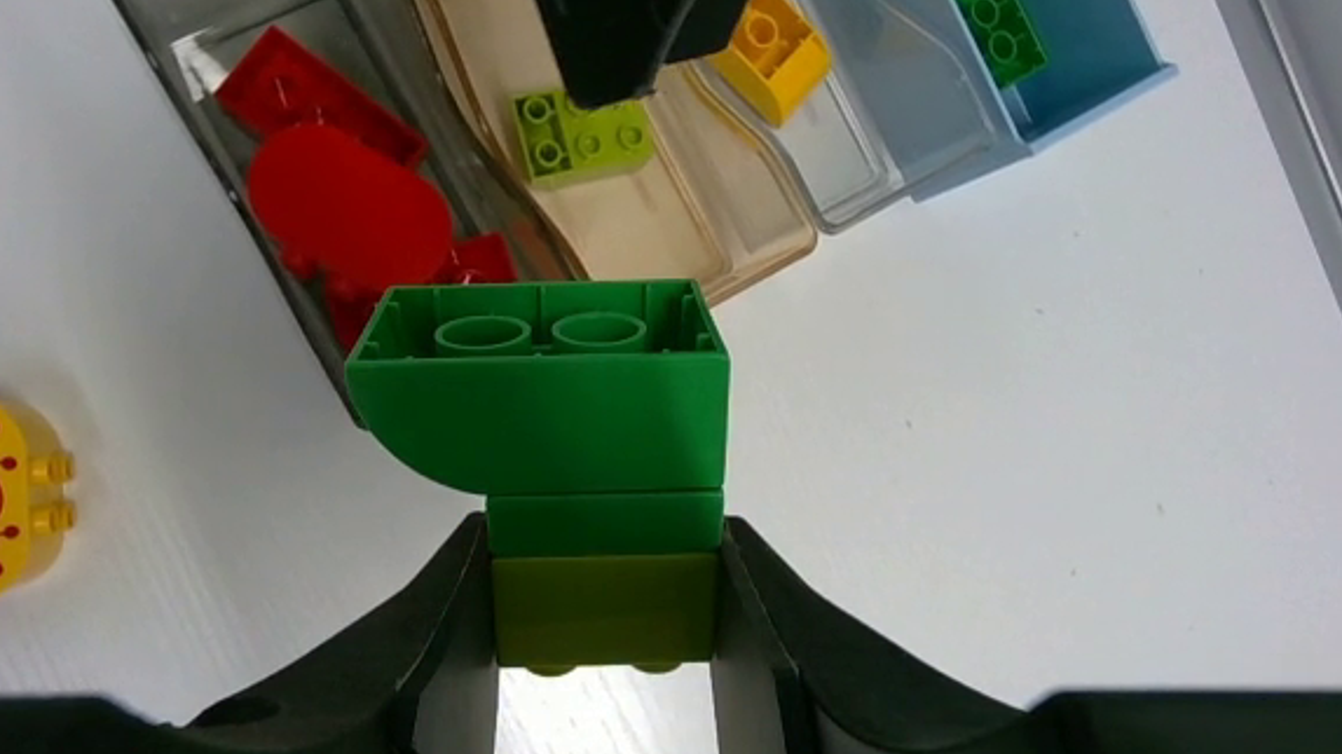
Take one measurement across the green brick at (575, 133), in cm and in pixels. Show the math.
True size ~ 4.7 cm
Endpoints: (521, 143), (648, 120)
Size in pixels = sqrt((648 - 521)**2 + (143 - 120)**2) = 129 px
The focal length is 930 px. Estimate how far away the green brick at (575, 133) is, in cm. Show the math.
Distance from the camera = focal length * true size / size in pixels = 930 * 4.7 / 129 = 33.9 cm
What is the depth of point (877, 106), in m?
0.378
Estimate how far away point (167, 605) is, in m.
0.314
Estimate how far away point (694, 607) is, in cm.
13.0
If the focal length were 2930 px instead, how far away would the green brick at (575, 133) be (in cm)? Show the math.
Distance from the camera = focal length * true size / size in pixels = 2930 * 4.7 / 129 = 106.8 cm
